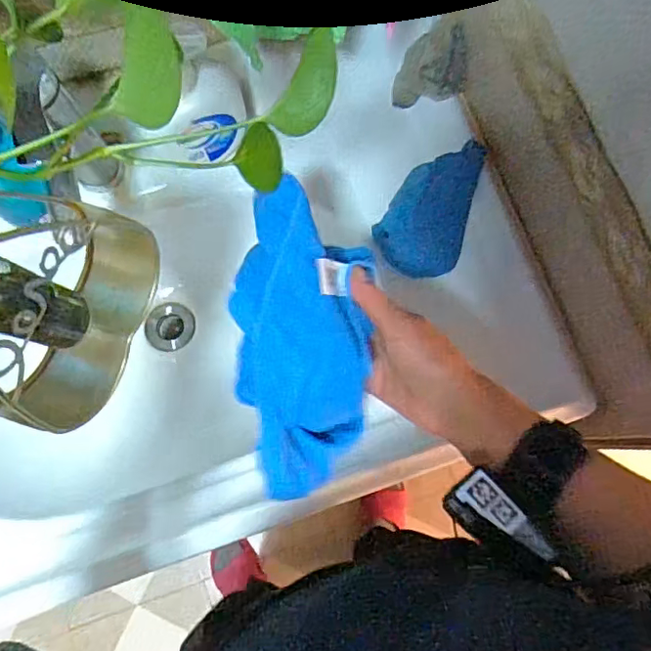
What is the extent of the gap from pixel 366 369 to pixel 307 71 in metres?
0.220

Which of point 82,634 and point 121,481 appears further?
point 82,634

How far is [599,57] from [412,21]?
0.845ft

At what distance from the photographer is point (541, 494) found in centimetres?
35.0

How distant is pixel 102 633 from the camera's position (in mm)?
1194

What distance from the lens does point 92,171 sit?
0.586 m

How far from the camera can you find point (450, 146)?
1.959ft

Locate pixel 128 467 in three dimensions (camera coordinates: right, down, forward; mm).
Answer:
(-236, 171, 666)

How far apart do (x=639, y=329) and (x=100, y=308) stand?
0.420 meters

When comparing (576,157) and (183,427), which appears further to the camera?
(183,427)

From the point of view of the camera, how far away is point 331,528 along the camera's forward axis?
1.224 metres

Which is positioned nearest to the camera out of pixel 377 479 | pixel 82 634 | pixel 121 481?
pixel 377 479

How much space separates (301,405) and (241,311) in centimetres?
8.5

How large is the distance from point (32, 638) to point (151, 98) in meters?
1.265

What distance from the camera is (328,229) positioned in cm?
60.3

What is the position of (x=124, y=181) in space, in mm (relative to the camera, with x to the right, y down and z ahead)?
(-216, -155, 597)

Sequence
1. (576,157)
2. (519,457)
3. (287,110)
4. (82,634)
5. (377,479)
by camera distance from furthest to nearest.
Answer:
(82,634), (377,479), (576,157), (519,457), (287,110)

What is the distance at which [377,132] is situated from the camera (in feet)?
2.036

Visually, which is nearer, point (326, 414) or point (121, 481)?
point (326, 414)

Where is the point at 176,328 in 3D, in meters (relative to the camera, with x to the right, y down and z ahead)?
(-0.193, 0.004, 0.717)

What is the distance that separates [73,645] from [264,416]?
1081 millimetres

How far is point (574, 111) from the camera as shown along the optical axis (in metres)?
0.452

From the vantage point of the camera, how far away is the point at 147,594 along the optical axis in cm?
122.7
